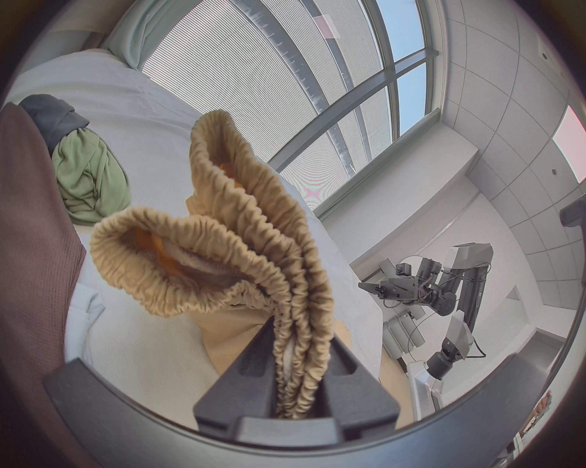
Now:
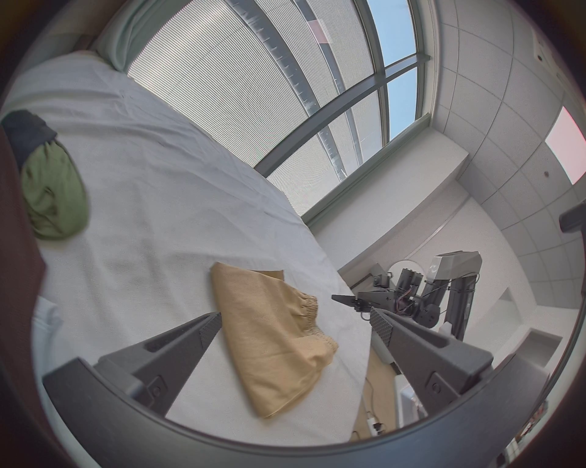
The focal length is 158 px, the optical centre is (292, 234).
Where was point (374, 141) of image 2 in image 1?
[383, 136]
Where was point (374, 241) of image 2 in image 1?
[384, 236]
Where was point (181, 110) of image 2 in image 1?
[194, 108]
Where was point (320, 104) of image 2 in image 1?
[329, 101]
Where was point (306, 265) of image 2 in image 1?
[322, 257]
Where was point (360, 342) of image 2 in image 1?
[374, 332]
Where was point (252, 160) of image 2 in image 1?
[264, 157]
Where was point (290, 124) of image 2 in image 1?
[300, 121]
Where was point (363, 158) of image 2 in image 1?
[372, 153]
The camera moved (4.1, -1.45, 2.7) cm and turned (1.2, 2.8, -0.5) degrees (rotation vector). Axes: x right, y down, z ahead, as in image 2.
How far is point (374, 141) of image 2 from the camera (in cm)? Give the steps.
Same point in image 1: (383, 136)
Lens distortion: too large to triangulate
Depth ≈ 173.6 cm
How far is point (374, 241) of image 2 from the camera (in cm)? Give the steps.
Same point in image 1: (384, 236)
Lens distortion: too large to triangulate
Depth ≈ 182.4 cm
